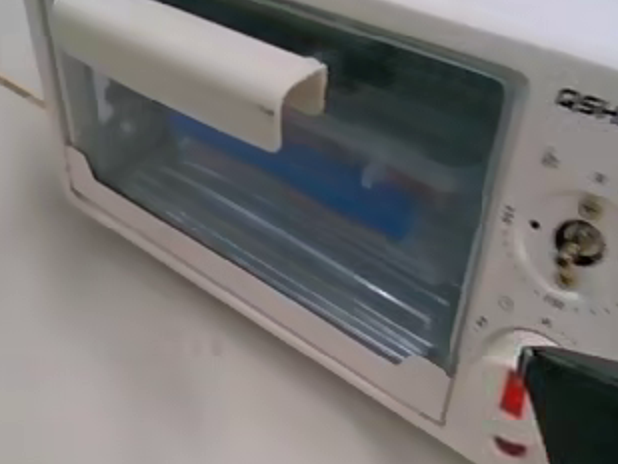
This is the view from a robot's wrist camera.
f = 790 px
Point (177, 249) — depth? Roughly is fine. 39cm
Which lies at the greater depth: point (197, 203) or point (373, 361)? point (197, 203)
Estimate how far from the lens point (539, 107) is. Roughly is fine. 23cm
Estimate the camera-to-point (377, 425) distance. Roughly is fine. 35cm
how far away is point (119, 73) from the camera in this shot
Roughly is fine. 30cm
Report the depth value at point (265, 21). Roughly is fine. 30cm
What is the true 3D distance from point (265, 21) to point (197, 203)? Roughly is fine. 14cm
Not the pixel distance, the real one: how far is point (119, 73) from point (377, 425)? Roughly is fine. 19cm
